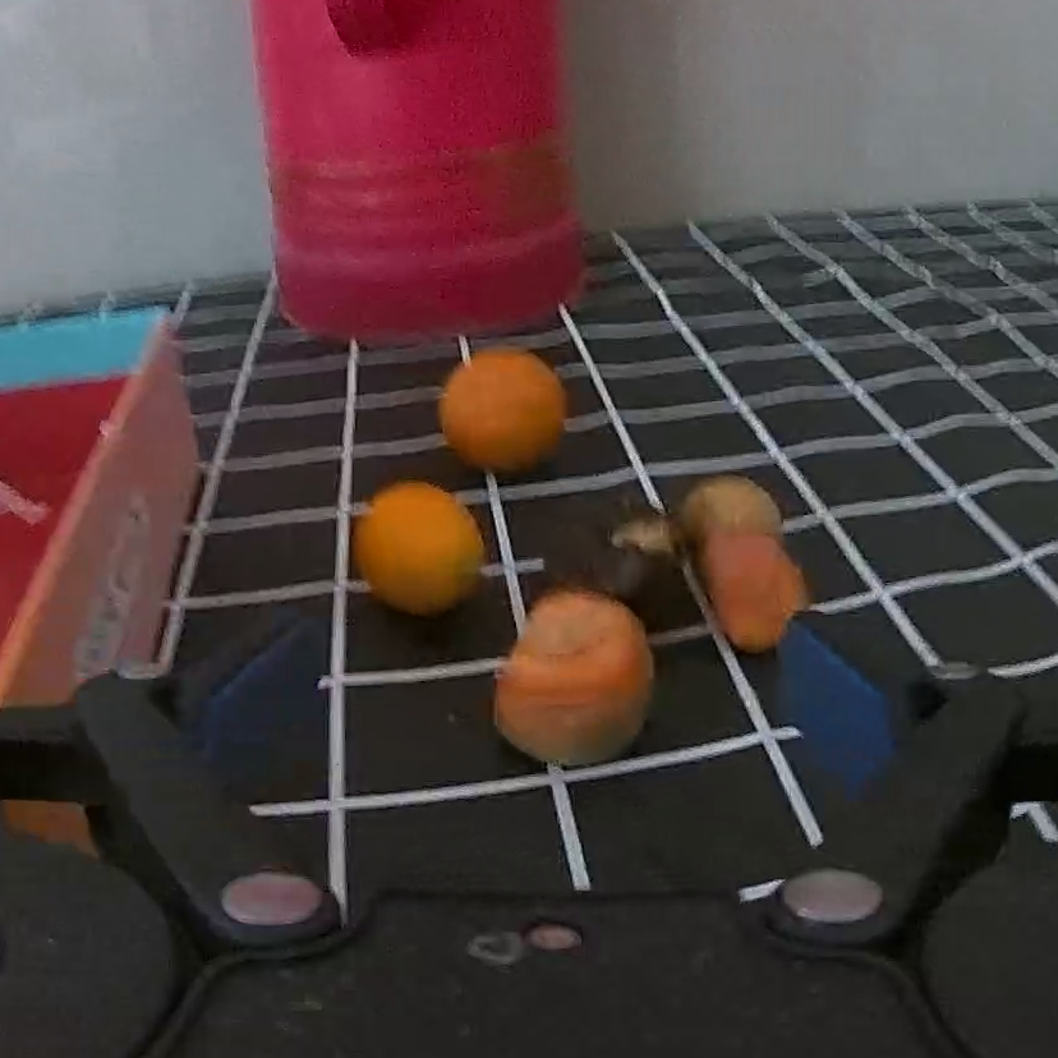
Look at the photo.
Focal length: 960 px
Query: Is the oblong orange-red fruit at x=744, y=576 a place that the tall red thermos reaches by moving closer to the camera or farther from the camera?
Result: Closer
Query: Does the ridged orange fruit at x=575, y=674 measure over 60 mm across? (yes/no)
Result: No
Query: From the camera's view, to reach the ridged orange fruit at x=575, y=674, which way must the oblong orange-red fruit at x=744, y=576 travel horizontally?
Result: Left
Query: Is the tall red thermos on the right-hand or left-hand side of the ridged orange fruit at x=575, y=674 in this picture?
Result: Left
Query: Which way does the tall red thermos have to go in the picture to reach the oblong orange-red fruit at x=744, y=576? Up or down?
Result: Down
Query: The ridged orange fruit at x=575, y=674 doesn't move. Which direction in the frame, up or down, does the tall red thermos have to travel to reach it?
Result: Down
